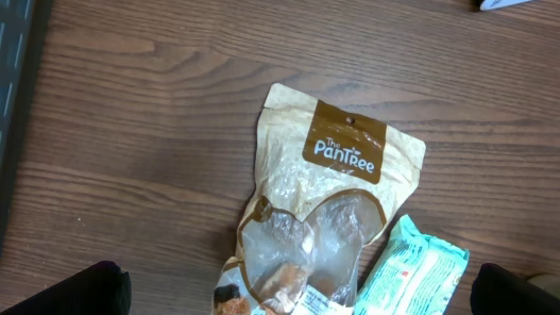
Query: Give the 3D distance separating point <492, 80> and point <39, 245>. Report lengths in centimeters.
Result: 44.3
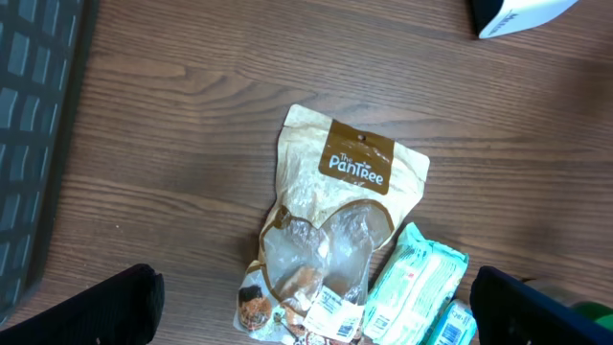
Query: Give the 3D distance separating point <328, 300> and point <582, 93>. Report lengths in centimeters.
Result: 35.8
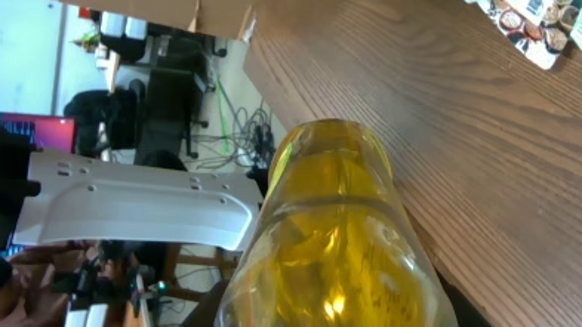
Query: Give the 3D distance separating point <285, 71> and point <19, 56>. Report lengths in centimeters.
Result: 362.2
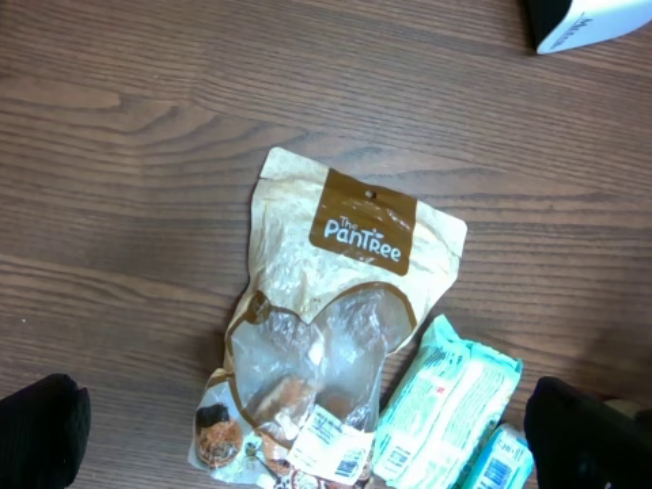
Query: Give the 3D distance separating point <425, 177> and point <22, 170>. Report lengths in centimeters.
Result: 28.3
